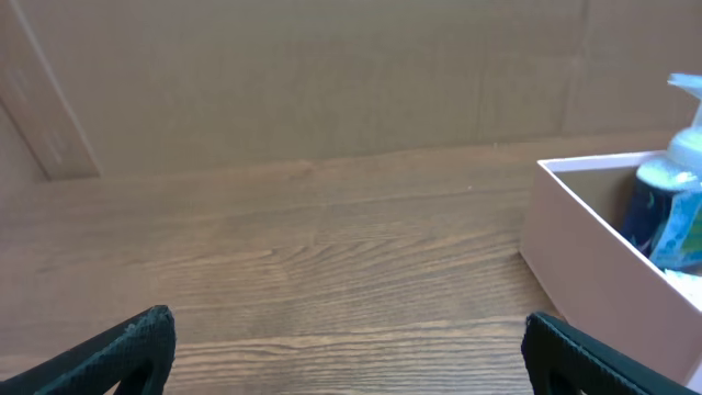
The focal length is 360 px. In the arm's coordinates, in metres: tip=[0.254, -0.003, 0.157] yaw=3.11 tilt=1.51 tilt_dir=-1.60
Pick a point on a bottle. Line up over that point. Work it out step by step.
Bottle: at (661, 229)
Spot straight below the gripper: below the picture
Gap right in the picture ≈ 0.252 m
Gap up in the picture ≈ 0.177 m
Picture right, in the arm's axes = (cos(yaw), sin(yaw)) = (cos(3.11), sin(3.11)) = (-1.000, 0.032)
Picture up, in the arm's axes = (-sin(yaw), cos(yaw)) = (-0.032, -1.000)
Move = gap right × picture right + gap up × picture up = 0.252 × (-1.000, 0.032) + 0.177 × (-0.032, -1.000) = (-0.258, -0.169) m
Goal = tip + move = (0.254, -0.003) + (-0.258, -0.169) = (-0.004, -0.172) m
Distance to move = √((-0.258)² + (-0.169)²) = 0.308 m
Lined up before the move (within 0.02 m)? 0.308 ≥ 0.02, so no
